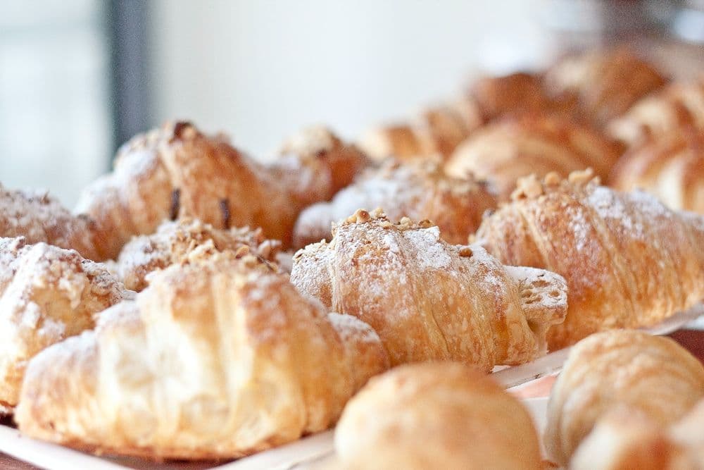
As far as I can tell, the croissant near (200, 367) is 17.2 inches from the camera.
Tip to tip, the croissant near (200, 367) measures about 4.7 inches.
